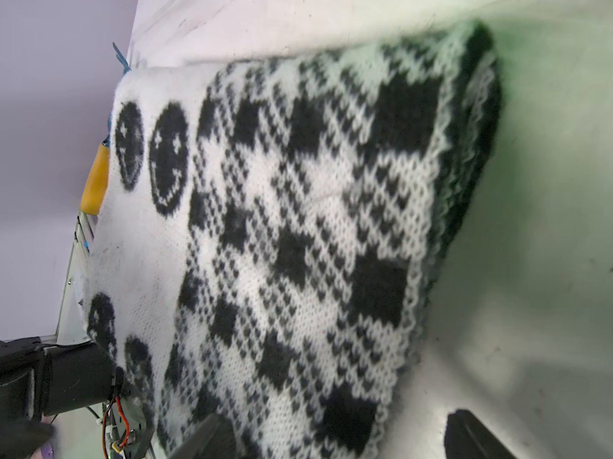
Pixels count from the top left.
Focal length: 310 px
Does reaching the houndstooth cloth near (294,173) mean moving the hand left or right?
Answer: Left.
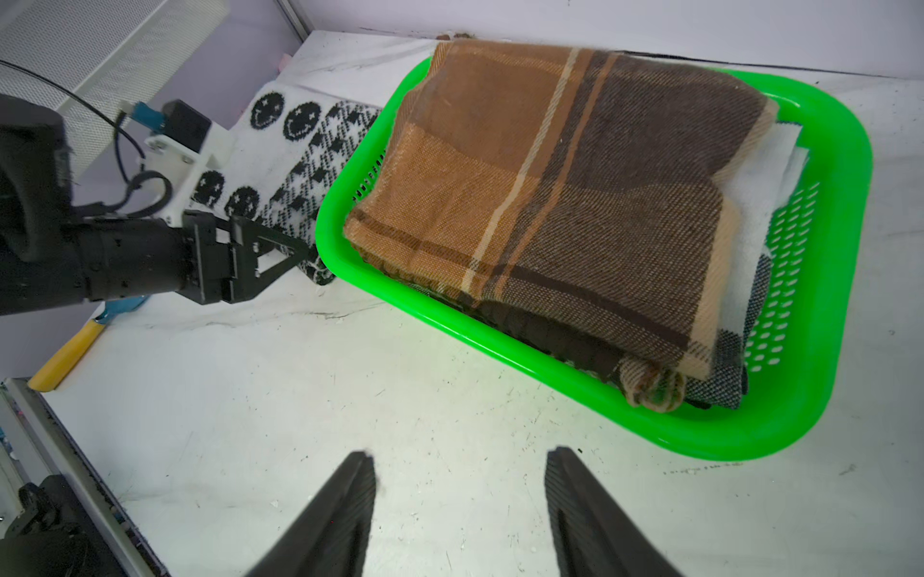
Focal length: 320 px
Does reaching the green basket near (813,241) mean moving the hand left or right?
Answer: Right.
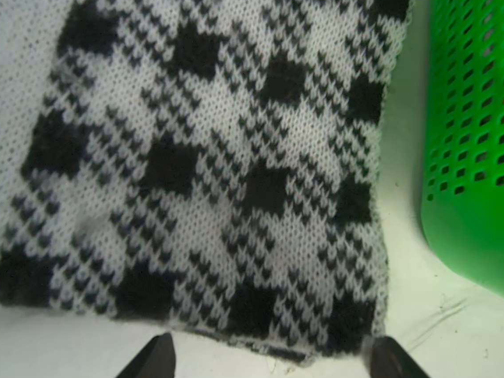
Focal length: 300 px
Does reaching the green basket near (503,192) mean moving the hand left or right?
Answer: Right.
